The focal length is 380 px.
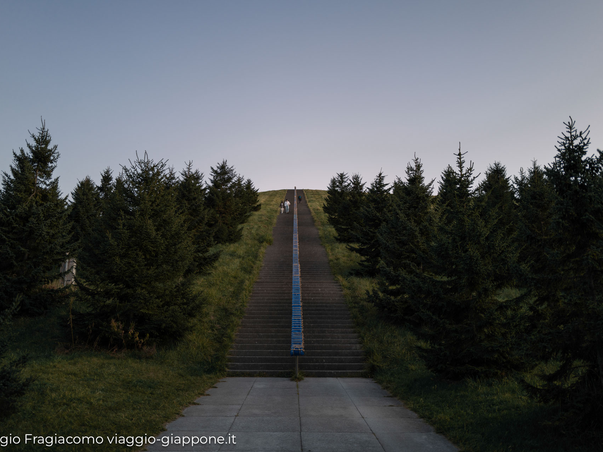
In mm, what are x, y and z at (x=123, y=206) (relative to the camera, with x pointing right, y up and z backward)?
(-6754, 732, -14369)

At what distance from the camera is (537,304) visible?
826 centimetres

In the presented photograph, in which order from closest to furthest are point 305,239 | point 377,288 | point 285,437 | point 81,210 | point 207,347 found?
1. point 285,437
2. point 207,347
3. point 377,288
4. point 81,210
5. point 305,239

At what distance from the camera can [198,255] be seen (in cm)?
2154

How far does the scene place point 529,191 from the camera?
881 inches

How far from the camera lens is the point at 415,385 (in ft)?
37.2

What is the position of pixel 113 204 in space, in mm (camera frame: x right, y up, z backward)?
(-7170, 803, -14451)

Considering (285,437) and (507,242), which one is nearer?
(285,437)

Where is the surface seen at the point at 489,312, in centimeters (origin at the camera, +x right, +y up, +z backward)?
(515, -237, -1050)

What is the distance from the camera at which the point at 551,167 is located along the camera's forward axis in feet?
25.6

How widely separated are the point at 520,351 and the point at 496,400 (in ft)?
6.38

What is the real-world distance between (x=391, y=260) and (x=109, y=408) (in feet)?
41.3

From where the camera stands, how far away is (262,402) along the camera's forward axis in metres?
10.0

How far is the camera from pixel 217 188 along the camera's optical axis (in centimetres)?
3169

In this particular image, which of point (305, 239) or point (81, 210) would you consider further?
point (305, 239)

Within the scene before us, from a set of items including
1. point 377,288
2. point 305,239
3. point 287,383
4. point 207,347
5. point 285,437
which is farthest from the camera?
point 305,239

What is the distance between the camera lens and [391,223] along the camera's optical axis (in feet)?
59.6

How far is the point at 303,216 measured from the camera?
51506 millimetres

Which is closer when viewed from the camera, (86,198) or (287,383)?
(287,383)

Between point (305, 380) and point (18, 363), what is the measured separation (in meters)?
8.63

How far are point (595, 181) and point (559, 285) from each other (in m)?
2.12

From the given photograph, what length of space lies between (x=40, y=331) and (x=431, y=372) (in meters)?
15.2

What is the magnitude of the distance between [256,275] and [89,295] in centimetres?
1172
